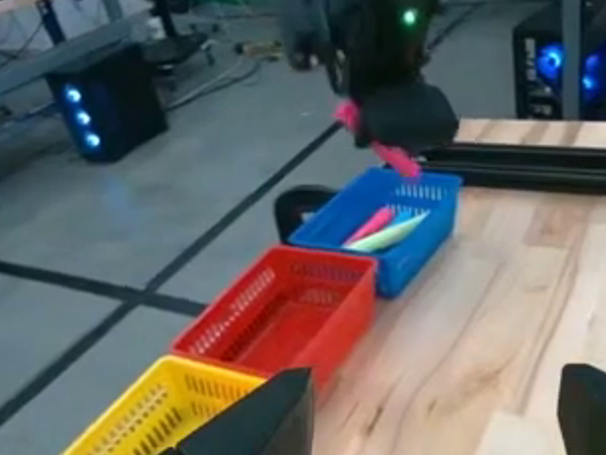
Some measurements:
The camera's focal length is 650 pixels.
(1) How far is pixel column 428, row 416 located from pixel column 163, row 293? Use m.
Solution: ~1.98 metres
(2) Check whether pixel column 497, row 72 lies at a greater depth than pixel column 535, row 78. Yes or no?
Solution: yes
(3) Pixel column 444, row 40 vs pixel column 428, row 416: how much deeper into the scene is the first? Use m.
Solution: ~3.70 metres
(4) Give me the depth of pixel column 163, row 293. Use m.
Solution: ~2.34 metres
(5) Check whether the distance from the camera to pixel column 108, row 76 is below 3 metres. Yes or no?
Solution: no
